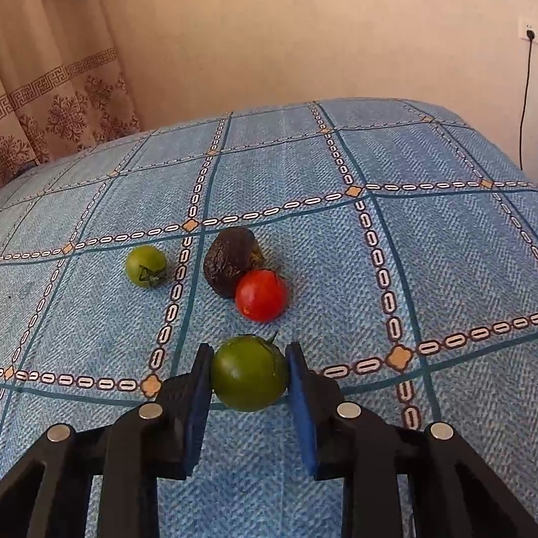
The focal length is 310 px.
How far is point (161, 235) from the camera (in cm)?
23.9
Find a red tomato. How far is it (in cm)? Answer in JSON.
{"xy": [261, 294], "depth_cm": 15.7}
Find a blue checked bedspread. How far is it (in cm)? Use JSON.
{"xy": [454, 268], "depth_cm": 15.6}
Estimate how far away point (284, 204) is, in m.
0.230
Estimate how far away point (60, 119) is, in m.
0.632
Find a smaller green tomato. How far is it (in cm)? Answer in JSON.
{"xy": [147, 266], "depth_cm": 18.7}
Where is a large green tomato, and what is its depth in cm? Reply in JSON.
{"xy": [250, 374], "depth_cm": 10.4}
